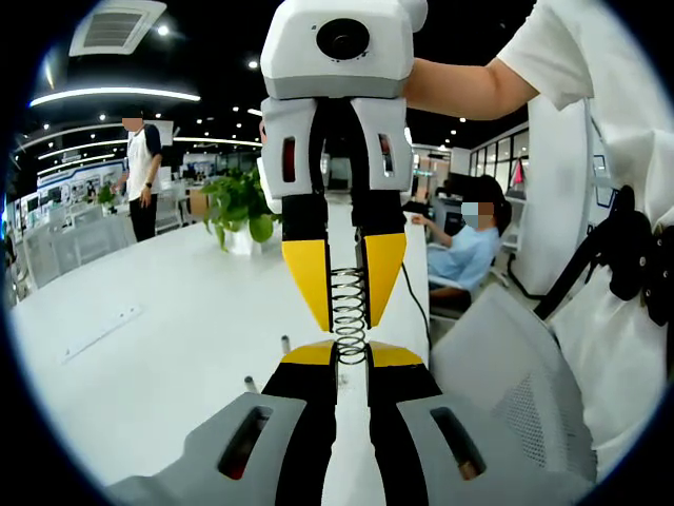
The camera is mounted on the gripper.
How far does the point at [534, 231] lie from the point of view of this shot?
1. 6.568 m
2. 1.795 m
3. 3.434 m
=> 2.
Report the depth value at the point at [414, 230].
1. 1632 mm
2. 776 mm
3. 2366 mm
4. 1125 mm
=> 4.
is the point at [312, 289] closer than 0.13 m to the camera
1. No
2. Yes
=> 2.
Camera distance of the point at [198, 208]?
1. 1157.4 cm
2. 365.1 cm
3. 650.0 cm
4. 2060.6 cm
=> 2.
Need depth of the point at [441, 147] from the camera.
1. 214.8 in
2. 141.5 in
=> 1.
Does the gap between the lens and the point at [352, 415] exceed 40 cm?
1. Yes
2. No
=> 2.
